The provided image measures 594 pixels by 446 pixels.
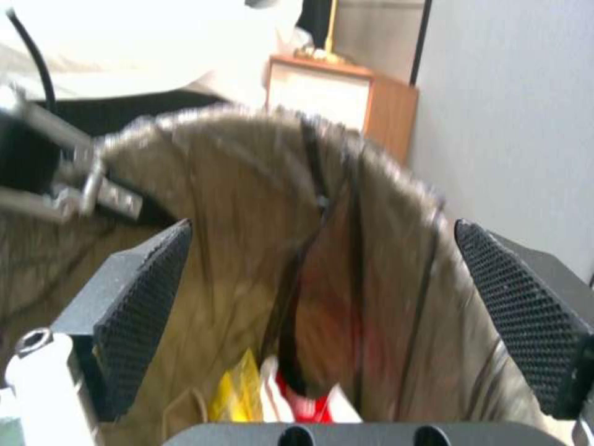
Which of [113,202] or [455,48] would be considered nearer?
[113,202]

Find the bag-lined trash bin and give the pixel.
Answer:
[248,186]

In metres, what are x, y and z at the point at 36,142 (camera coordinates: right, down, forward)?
(-0.130, -0.030, 0.148)

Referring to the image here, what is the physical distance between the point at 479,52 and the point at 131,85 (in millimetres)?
914

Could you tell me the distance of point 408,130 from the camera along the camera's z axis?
0.962m

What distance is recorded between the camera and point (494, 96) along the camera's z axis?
33.19 inches

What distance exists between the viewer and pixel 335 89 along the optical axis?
79.2cm

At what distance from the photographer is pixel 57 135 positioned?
6.03 inches

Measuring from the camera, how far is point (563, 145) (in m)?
0.769

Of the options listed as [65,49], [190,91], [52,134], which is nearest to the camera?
[52,134]

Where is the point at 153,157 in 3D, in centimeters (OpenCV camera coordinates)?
(-8.5, -2.9, 17.6)

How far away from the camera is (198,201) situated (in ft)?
0.656

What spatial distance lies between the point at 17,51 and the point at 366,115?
2.282 ft

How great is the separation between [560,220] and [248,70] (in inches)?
36.52

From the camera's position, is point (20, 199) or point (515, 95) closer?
point (20, 199)

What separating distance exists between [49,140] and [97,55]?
552mm

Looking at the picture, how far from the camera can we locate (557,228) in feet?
2.648

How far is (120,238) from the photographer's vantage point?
0.202 meters
